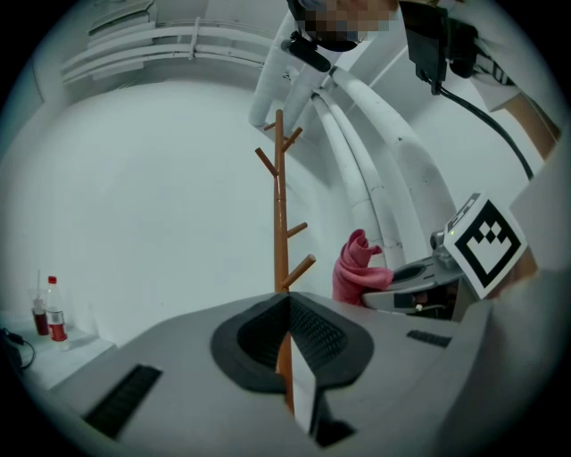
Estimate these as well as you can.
Operator: The surface at (x=227, y=337) or the surface at (x=243, y=307): which one is nearer the camera? Format: JSON
Robot: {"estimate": "surface at (x=227, y=337)"}
Operator: dist the surface at (x=227, y=337) to the surface at (x=318, y=322)? In inches, please. Format: JSON
Robot: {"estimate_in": 2.0}
Operator: How far from the camera would you say the surface at (x=318, y=322) is? In inches, please. Format: JSON
Robot: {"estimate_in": 2.7}
Operator: Estimate depth: the surface at (x=240, y=311). In inches, please. Format: JSON
Robot: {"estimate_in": 2.8}
Operator: depth of the surface at (x=310, y=321)
In inches, please. Format: JSON
Robot: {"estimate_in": 3.0}
